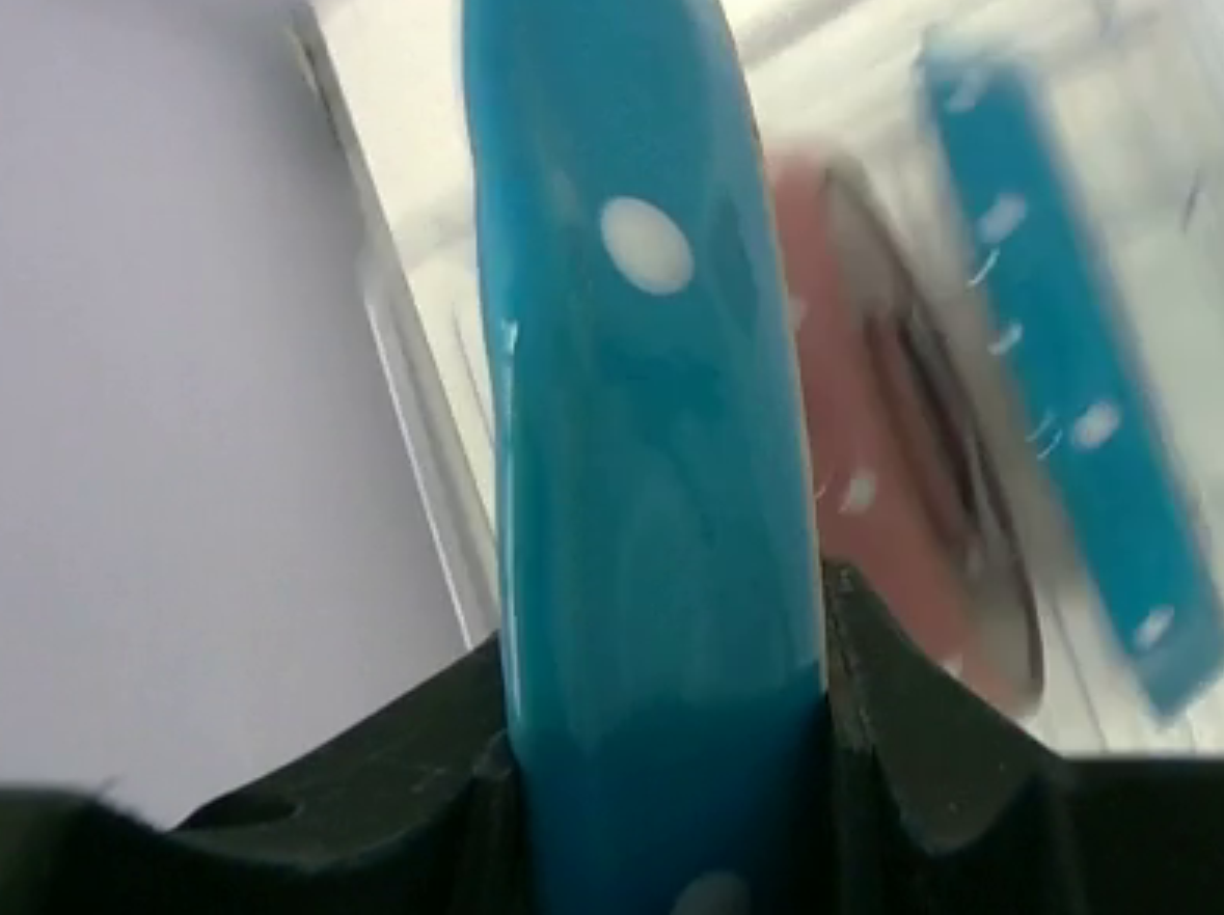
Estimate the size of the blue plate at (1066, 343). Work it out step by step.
True size ~ 16.2 cm
Edge pixels: (962, 55), (1187, 705)
Size in pixels = sqrt((1187 - 962)**2 + (705 - 55)**2) = 688 px
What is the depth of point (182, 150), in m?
0.544
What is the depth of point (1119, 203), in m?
0.427
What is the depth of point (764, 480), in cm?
10.0
